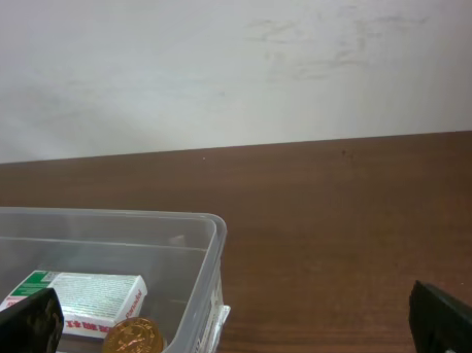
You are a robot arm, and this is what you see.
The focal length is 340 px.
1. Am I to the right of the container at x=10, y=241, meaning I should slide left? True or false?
True.
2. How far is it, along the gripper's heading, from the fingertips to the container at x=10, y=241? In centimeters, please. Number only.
20.5
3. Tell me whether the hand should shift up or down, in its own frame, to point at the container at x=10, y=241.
down
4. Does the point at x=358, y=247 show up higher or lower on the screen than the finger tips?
Higher.
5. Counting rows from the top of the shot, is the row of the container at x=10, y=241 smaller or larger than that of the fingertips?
Smaller.
